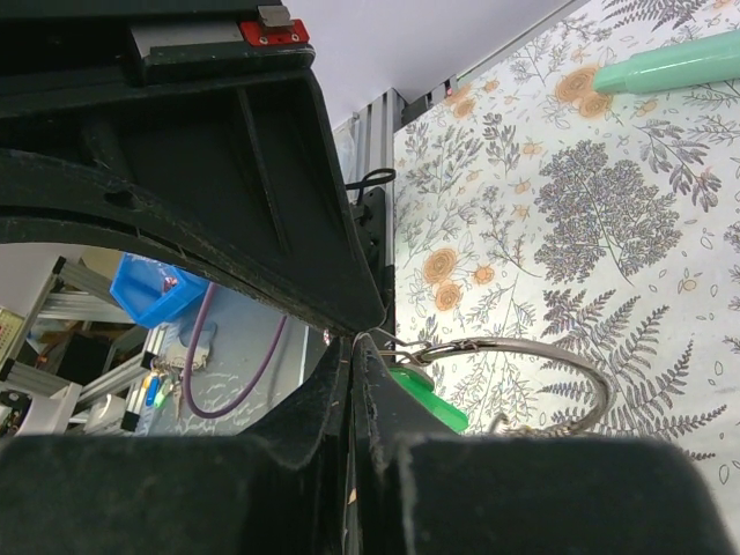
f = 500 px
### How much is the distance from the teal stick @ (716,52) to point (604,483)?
Approx. 448 mm.

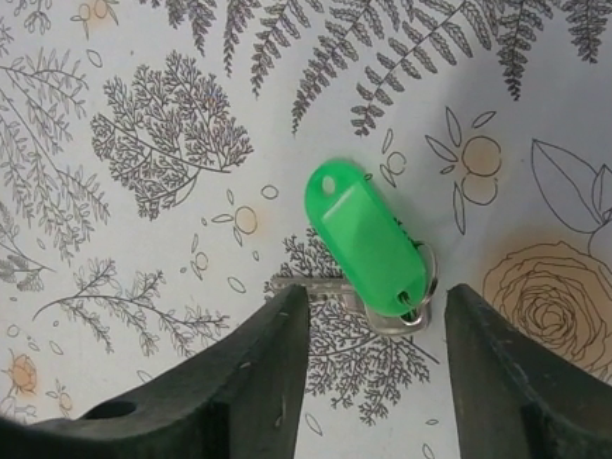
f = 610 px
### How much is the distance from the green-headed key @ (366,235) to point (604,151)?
Approx. 65 mm.

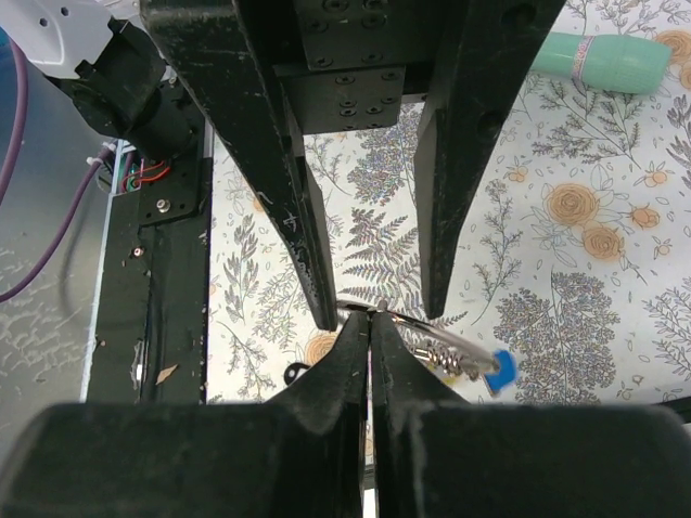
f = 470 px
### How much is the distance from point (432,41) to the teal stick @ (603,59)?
Approx. 333 mm.

